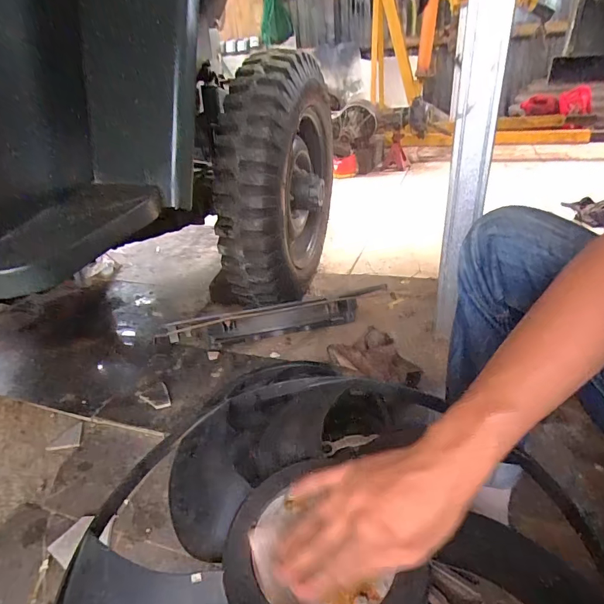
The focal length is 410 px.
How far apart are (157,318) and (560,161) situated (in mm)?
2388

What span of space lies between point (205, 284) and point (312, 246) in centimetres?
40.4

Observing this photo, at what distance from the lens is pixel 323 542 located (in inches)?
12.64

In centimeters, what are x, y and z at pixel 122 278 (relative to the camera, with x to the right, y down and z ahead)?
(-66.5, -8.5, 151.6)

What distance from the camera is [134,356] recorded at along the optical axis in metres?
1.098

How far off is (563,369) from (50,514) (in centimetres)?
82.7

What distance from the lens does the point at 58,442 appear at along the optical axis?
873mm

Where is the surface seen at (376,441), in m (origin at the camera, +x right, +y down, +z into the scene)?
(0.090, 0.167, 0.493)

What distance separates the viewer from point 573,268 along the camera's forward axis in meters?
0.347

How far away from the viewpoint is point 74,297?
1271mm

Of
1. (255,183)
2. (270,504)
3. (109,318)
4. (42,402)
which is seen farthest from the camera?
(109,318)

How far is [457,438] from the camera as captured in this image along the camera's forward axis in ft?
1.031

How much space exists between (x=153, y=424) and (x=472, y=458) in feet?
2.435

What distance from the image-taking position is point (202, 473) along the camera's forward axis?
1.485 ft

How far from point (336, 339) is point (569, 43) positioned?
1.275m

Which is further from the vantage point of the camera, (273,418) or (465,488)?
(273,418)

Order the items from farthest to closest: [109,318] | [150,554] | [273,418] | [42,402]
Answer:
1. [109,318]
2. [42,402]
3. [150,554]
4. [273,418]

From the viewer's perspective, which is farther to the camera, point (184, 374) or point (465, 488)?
point (184, 374)

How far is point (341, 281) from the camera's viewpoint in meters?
1.404

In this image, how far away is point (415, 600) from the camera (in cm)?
31.2

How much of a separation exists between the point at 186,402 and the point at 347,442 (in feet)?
1.806

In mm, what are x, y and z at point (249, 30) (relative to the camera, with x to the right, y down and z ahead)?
(-317, -1647, 2485)
